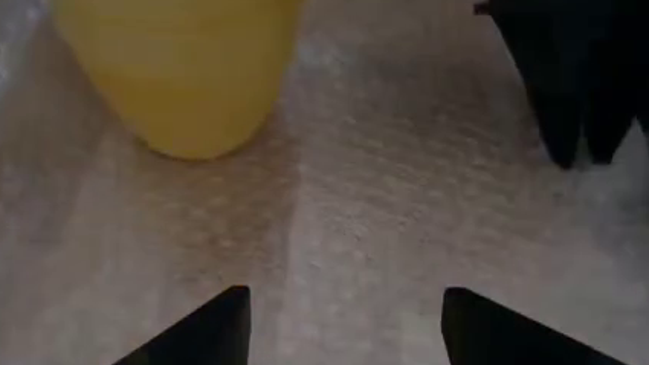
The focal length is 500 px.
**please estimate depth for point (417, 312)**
That's 18.2 centimeters.

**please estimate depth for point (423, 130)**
That's 23.6 centimeters.

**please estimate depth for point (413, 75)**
That's 25.7 centimeters.

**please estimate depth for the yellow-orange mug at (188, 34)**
That's 15.0 centimeters.

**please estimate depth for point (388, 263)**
That's 19.3 centimeters.

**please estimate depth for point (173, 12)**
That's 14.3 centimeters.

